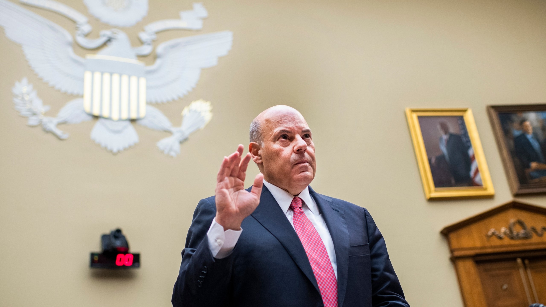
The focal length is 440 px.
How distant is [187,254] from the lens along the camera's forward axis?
6.16ft

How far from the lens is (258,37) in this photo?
278 inches

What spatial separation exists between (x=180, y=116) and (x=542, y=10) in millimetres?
7118

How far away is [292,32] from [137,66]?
8.47ft

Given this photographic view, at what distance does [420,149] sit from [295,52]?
2.48 metres

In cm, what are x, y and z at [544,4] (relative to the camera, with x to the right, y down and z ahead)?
(519, -284, 842)

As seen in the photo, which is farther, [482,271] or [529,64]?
[529,64]

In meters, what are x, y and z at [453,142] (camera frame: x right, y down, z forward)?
(2.86, -0.18, 6.99)

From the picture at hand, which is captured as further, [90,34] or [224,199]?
[90,34]

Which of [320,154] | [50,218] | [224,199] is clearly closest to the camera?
[224,199]

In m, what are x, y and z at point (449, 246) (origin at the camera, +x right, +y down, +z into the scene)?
(2.54, 1.34, 6.34)

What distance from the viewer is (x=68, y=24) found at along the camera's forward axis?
6.21 metres

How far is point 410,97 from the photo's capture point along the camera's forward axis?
7.16 meters

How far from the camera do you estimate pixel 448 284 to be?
6.15 metres

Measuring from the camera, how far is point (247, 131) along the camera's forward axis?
21.0 feet

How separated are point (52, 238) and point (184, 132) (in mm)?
2102

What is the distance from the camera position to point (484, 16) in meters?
8.09

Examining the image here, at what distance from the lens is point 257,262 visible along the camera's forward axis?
1844mm

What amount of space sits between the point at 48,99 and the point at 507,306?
22.5ft

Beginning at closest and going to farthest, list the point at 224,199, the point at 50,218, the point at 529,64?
the point at 224,199, the point at 50,218, the point at 529,64

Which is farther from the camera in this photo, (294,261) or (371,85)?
(371,85)

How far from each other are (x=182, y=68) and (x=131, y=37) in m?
0.86

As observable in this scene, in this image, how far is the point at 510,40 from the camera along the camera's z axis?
799 centimetres
